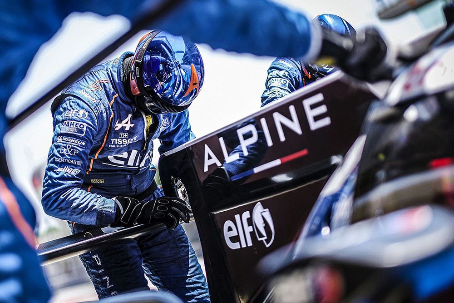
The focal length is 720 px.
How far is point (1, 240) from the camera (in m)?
1.333
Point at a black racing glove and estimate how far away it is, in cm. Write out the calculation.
Location: (150, 211)
Edges: (116, 211), (190, 211)
Size in the image = 190 - 116 = 74 px
Physical size: about 24.0 cm
Distance = focal length * physical size / size in the image = 720 * 24.0 / 74 = 233.5 cm
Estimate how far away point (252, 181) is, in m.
1.992
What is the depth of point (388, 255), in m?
1.233
